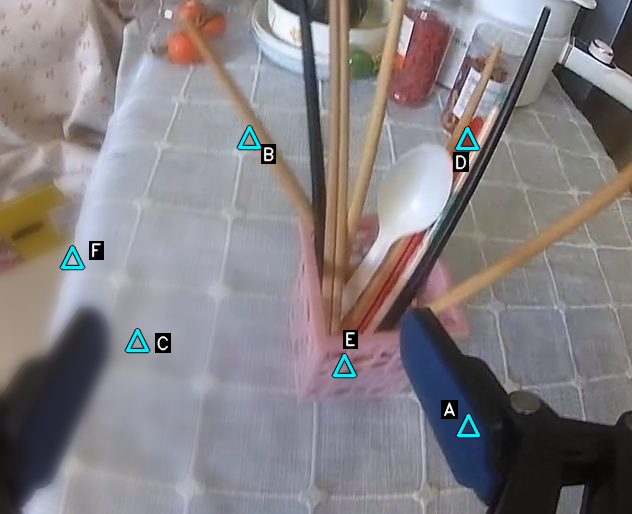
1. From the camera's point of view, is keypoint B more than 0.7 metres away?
nope
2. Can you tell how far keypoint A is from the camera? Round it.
0.08 metres
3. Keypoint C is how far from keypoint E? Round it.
0.14 metres
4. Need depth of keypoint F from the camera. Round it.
0.30 metres
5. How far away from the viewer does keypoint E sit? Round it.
0.22 metres
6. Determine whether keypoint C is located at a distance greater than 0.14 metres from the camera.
yep
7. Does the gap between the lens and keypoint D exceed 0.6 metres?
nope
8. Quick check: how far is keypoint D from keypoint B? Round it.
0.23 metres
